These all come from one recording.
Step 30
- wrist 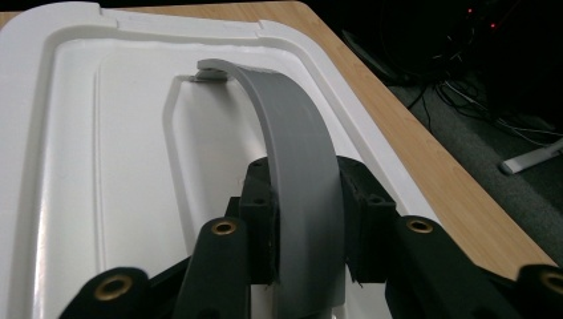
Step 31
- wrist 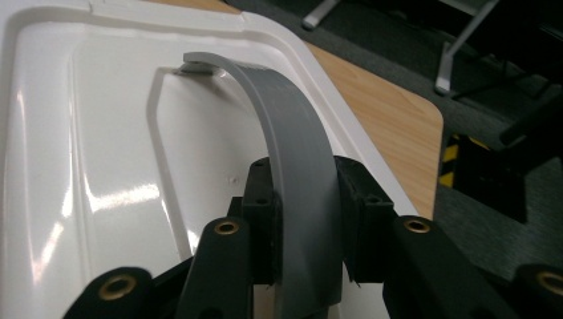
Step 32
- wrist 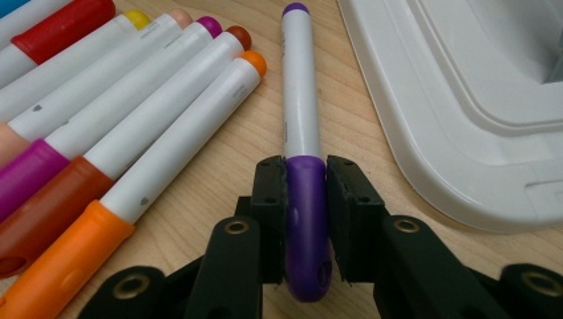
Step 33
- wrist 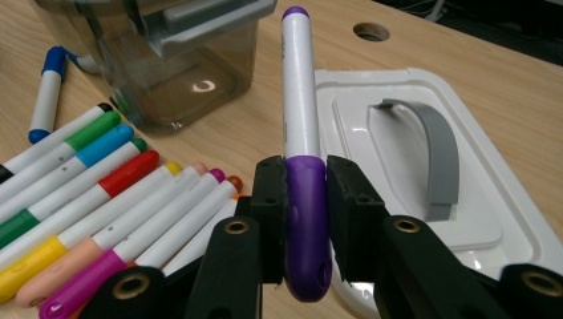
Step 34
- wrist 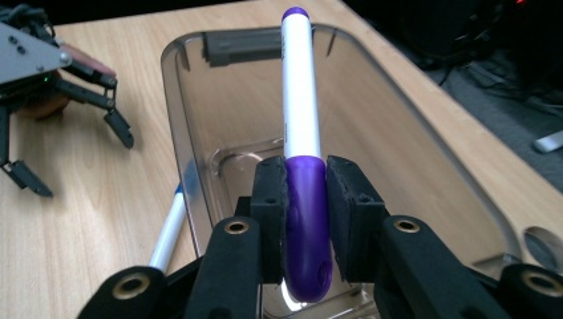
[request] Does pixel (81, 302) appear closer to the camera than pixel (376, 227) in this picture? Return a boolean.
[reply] false
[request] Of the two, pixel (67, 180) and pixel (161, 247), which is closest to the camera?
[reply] pixel (161, 247)
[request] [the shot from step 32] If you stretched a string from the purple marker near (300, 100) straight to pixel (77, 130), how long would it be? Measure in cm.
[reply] 8.8 cm
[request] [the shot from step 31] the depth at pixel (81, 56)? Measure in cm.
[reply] 22.7 cm
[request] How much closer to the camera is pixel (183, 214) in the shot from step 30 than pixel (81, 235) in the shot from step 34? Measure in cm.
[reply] 6.6 cm
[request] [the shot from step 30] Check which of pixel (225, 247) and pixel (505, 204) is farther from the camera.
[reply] pixel (505, 204)
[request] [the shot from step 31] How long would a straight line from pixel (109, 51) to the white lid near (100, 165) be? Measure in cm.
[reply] 11.2 cm
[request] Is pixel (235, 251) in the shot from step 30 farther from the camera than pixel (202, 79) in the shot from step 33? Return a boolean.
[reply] false
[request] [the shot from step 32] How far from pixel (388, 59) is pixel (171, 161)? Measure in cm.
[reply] 10.5 cm
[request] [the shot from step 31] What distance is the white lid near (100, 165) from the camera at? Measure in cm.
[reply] 18.4 cm
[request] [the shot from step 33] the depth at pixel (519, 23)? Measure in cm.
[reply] 170.7 cm
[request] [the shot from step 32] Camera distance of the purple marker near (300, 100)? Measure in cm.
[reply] 10.5 cm
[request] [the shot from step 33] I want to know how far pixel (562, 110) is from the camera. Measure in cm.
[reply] 30.8 cm
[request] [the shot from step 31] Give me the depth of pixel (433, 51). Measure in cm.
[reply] 170.4 cm
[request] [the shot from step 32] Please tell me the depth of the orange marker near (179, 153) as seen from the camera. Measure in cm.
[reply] 11.3 cm
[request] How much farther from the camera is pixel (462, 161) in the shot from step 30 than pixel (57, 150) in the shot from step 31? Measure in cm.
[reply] 117.3 cm
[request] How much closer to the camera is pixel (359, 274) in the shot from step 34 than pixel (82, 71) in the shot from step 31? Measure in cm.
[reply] 14.4 cm
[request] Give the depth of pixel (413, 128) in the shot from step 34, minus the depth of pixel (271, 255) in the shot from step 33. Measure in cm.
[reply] 13.2 cm
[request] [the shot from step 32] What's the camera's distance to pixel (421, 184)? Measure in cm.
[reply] 11.5 cm
